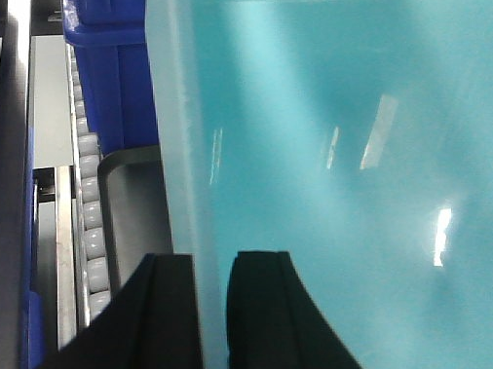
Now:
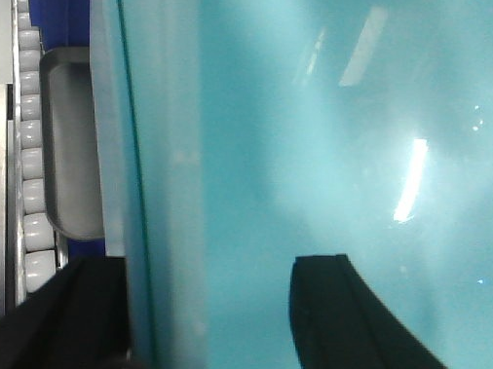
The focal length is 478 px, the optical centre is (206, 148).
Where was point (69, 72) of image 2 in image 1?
[126, 173]
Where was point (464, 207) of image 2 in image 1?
out of view
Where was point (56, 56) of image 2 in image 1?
[112, 160]
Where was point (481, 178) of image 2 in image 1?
out of view
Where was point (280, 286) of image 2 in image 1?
out of view
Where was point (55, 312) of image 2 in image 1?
on the gripper
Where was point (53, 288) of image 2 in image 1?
on the gripper
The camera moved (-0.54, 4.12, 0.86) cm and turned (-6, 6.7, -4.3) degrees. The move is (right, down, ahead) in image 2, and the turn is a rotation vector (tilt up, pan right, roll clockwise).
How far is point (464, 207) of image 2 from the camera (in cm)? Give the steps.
In image 1: out of view, so can't triangulate
Depth by eye ≈ 20.8 cm
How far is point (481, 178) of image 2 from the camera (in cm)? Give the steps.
In image 1: out of view, so can't triangulate
Depth by eye ≈ 21.0 cm
